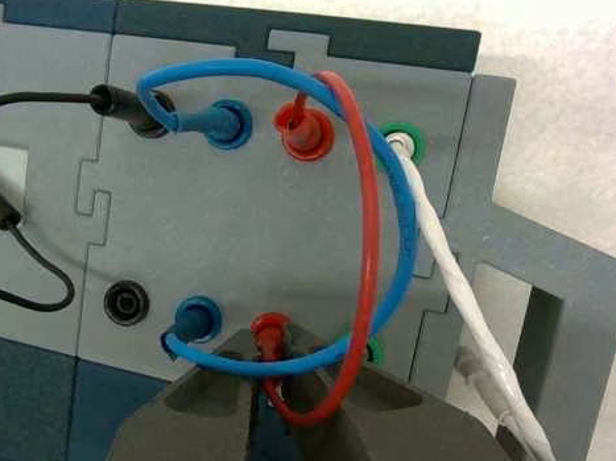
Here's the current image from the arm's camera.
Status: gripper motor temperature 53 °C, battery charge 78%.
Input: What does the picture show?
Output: A gripper is over a grey panel with coloured sockets, where red, blue, black and white cables are plugged in or looped across.
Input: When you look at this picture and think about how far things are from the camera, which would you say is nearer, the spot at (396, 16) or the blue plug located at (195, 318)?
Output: The blue plug located at (195, 318)
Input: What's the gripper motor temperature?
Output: The gripper motor temperature is 53 °C.
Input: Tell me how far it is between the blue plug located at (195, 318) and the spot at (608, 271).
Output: 107 mm
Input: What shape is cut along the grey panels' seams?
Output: The seams have interlocking, jigsaw-like tabs and notches.
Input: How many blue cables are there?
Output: Just one.
